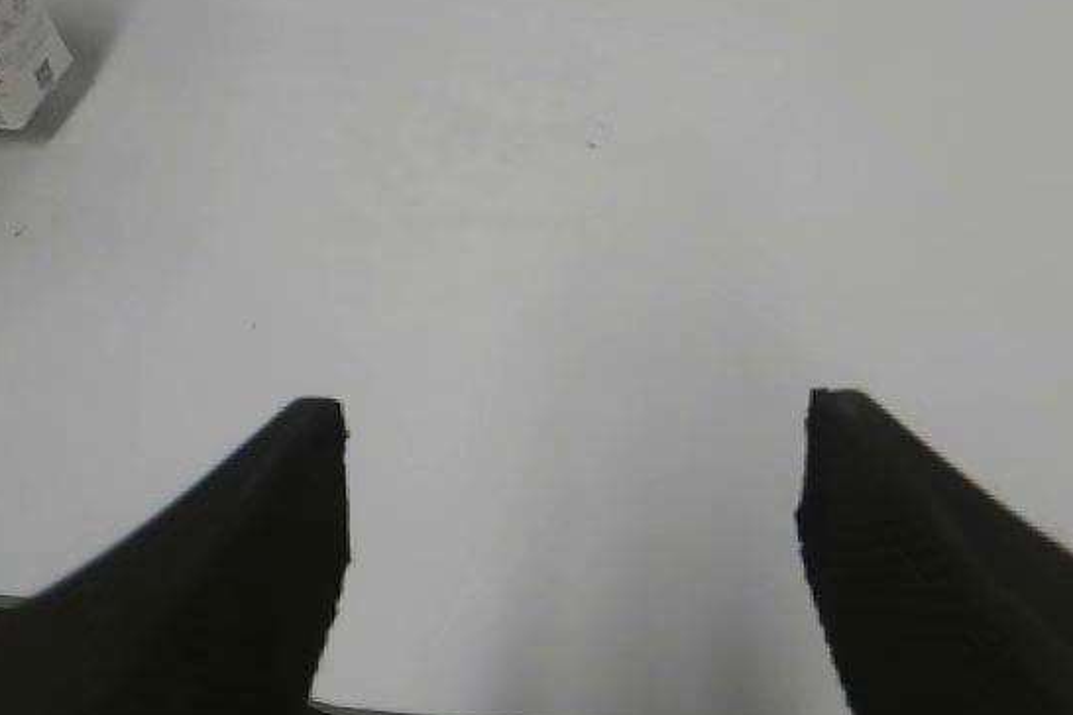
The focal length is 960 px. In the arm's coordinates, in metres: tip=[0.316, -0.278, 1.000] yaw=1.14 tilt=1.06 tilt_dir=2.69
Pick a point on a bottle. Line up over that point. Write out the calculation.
Bottle: at (0, 16)
Where the gripper would land: below the image
Error right in the image: about -0.224 m
Error up in the image: about 0.268 m
Image right, in the arm's axes = (cos(yaw), sin(yaw)) = (cos(1.14), sin(1.14)) = (0.418, 0.909)
Image up, in the arm's axes = (-sin(yaw), cos(yaw)) = (-0.909, 0.418)
Move = error right * image right + error up * image up = -0.224 * (0.418, 0.909) + 0.268 * (-0.909, 0.418) = (-0.337, -0.092) m
Goal = tip + move = (0.316, -0.278) + (-0.337, -0.092) = (-0.021, -0.370) m
Distance to move = sqrt((-0.337)^2 + (-0.092)^2) = 0.349 m
Lined up already (within 0.02 m)? 0.349 >= 0.02, so no
